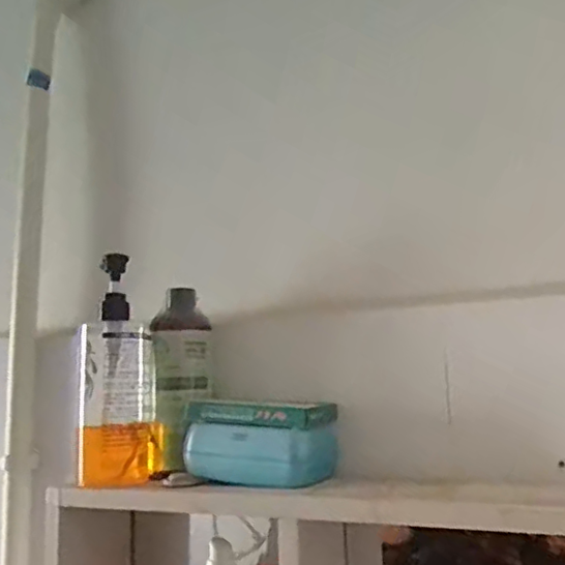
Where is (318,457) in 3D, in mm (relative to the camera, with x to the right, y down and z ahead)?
(28, 135, 487)

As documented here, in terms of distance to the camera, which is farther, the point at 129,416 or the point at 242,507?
the point at 129,416

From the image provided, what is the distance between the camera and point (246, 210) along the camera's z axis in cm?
66.6

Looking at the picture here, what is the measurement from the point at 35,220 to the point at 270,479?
0.462 meters

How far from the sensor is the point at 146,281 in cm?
58.0

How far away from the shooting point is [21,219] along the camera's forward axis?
751 millimetres

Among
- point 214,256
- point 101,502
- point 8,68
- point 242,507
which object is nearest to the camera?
point 242,507

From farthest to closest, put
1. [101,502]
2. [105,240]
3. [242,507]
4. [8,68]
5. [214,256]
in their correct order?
[105,240] > [8,68] > [214,256] > [101,502] > [242,507]

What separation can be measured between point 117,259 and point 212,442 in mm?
188

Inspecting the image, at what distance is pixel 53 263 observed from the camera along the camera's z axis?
72.1cm

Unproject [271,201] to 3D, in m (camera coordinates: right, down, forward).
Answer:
(-0.012, -0.087, 0.679)

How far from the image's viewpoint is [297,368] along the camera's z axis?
68.4 cm

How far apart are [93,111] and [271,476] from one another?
0.549 metres

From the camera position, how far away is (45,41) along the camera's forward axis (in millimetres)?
830

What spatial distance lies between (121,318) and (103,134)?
0.356 meters

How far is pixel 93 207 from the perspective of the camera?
789 mm

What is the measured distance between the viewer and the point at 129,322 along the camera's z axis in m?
0.545

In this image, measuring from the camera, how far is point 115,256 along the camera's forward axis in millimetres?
563

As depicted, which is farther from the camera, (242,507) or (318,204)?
(318,204)

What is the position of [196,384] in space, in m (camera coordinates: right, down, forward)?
(-0.075, 0.089, 0.553)

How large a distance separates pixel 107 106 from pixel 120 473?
1.705 ft

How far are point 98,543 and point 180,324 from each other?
0.674 feet

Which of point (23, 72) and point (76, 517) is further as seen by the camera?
point (23, 72)
